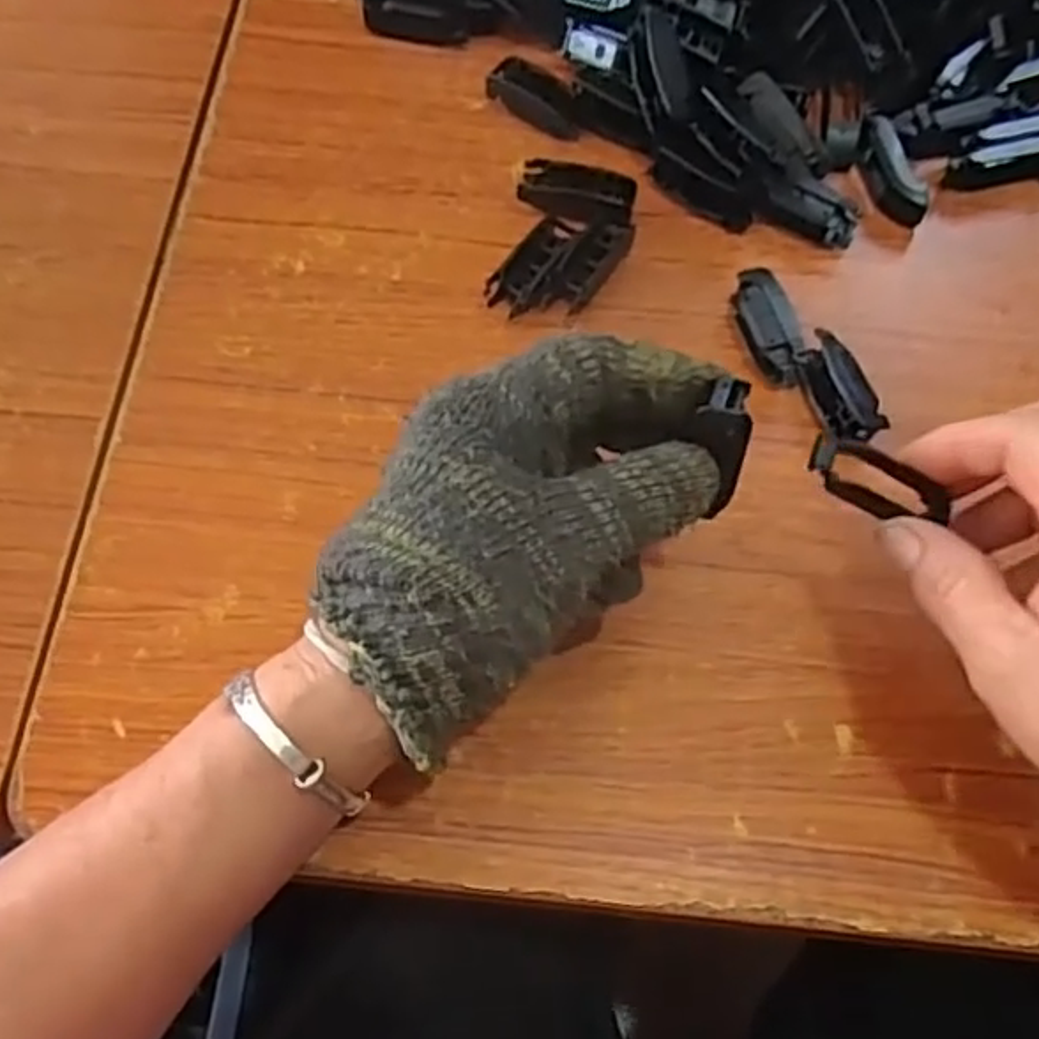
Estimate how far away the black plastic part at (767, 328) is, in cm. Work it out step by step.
Edge pixels: (744, 270), (798, 385)
Real size ≈ 5.1 cm
Size in pixels = √((798 − 744)² + (385 − 270)²) = 127 px
Focal length ≈ 1000 px
Distance = focal length × real size ÷ size in pixels = 1000 × 5.1 ÷ 127 = 40.2 cm
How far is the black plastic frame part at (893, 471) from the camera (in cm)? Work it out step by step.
Edge pixels: (812, 450), (950, 519)
Real size ≈ 5.0 cm
Size in pixels = √((950 − 812)² + (519 − 450)²) = 154 px
Distance = focal length × real size ÷ size in pixels = 1000 × 5.0 ÷ 154 = 32.5 cm
